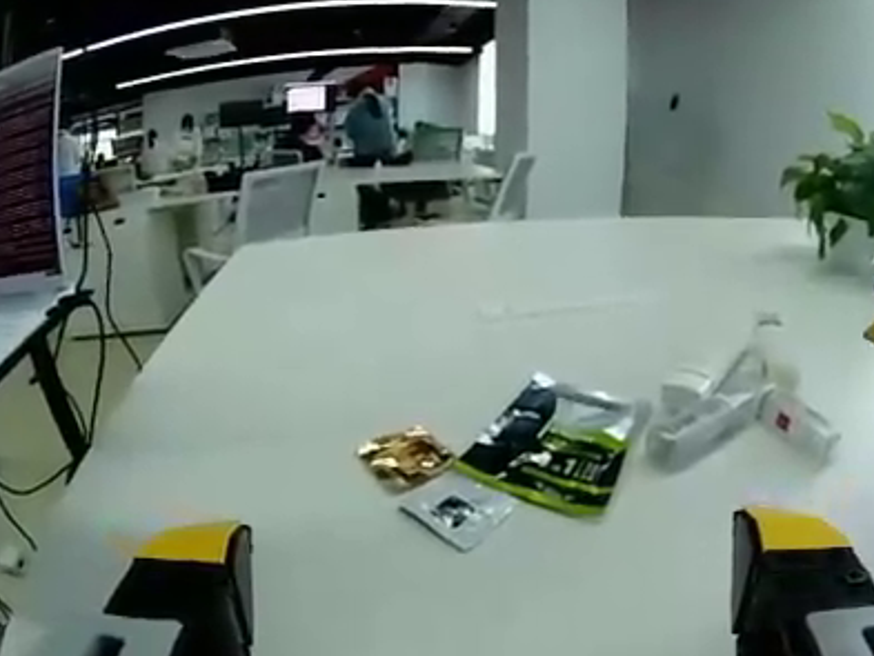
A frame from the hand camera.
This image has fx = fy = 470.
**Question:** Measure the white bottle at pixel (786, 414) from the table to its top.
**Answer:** 3.0 cm

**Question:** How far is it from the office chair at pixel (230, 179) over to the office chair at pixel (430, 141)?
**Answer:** 171.7 cm

